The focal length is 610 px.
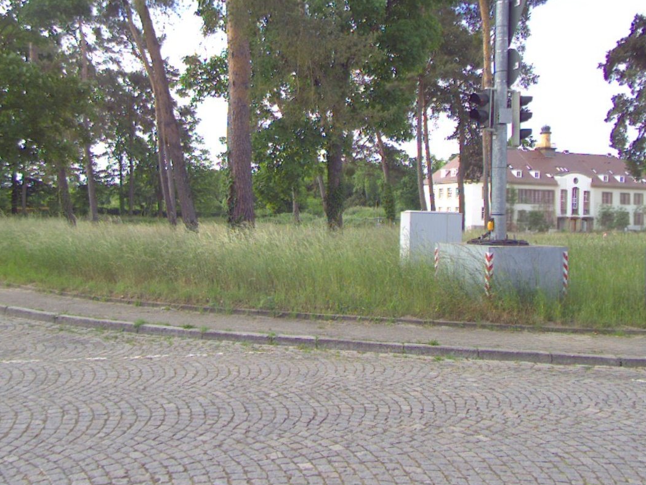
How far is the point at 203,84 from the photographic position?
23434 mm

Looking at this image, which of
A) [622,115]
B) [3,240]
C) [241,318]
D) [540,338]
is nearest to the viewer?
[540,338]

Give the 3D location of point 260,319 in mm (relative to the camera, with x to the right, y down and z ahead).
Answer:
(-961, 1109, 9139)

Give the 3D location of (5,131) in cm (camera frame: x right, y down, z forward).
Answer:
(-1004, -336, 1785)

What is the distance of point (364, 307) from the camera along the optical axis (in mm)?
9385

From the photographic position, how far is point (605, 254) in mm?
12422

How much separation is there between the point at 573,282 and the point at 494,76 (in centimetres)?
331

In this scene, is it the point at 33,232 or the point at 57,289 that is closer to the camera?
the point at 57,289

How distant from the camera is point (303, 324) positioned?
874cm

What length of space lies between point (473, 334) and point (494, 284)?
4.31 ft

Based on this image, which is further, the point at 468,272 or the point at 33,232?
the point at 33,232

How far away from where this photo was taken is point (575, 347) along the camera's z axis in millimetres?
7964

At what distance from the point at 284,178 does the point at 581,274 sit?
14.3m

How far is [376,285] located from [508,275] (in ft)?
6.39

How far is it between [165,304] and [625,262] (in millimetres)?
8688

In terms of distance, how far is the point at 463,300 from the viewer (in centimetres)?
935

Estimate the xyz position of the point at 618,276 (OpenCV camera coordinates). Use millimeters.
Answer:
(4700, 509, 10700)

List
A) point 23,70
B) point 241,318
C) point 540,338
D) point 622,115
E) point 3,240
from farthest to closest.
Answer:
point 622,115
point 23,70
point 3,240
point 241,318
point 540,338

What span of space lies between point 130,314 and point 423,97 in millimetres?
55900

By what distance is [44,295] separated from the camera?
10.3m

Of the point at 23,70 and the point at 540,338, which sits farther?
the point at 23,70

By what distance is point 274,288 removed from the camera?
9989 millimetres

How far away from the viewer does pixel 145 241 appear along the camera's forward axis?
11.4 m
